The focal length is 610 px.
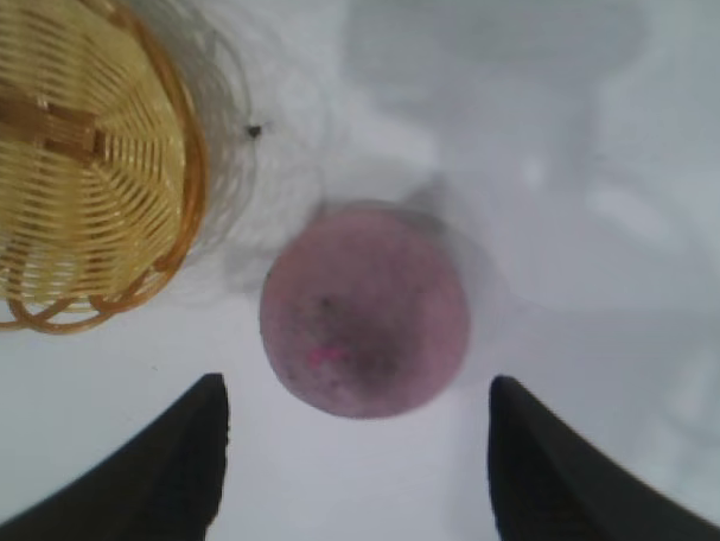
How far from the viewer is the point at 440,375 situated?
7.97 inches

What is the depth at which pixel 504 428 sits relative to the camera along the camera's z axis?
0.362 feet

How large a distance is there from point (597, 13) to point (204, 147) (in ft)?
0.401

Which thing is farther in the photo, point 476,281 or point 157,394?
point 157,394

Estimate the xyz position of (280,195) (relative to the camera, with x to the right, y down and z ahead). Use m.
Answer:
(-0.026, -0.025, 0.198)

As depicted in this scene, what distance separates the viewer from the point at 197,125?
0.639 ft

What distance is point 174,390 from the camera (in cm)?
23.5

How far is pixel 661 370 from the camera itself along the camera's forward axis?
0.189m

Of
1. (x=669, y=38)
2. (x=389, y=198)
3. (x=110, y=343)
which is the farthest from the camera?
(x=110, y=343)

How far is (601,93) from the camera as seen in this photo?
0.167 meters

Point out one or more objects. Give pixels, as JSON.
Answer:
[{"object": "basket", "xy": [72, 156]}, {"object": "peach", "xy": [365, 307]}]

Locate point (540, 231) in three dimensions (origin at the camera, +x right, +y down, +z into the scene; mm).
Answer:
(54, -12, 183)

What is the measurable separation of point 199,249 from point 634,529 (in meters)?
0.169

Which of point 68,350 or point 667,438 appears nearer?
point 667,438

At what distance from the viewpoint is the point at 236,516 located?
24.9 centimetres

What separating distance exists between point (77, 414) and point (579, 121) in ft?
0.712

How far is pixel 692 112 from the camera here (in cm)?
16.4

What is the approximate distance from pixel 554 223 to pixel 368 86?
0.226 feet
